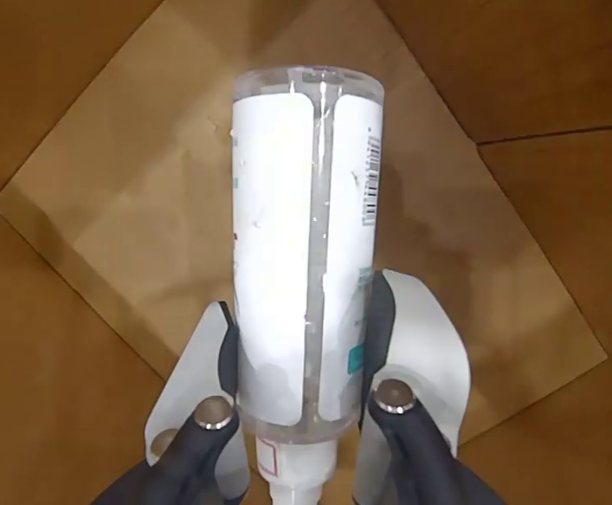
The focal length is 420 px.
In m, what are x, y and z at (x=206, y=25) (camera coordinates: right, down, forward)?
(-0.048, -0.106, 0.206)

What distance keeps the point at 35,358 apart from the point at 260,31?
7.30 inches

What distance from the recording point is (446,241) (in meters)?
0.224

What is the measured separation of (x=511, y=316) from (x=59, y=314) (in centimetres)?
24.5

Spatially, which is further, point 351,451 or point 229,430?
point 351,451

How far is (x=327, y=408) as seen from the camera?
0.110 metres

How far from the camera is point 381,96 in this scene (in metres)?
0.106

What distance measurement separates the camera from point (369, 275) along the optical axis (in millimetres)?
111

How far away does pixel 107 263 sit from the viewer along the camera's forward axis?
237mm

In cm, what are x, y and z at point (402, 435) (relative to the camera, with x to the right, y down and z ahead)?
(1.8, 3.5, 7.6)

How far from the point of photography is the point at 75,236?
0.235m

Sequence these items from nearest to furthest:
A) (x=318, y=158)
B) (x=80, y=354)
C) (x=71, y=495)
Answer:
(x=318, y=158), (x=71, y=495), (x=80, y=354)

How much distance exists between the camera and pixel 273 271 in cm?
10.1

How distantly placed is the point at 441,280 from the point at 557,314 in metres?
0.068

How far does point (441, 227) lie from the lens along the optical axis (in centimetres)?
22.3

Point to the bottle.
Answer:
(300, 202)

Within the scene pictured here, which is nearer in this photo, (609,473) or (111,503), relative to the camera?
(111,503)

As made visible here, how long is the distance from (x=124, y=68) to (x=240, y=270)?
159mm
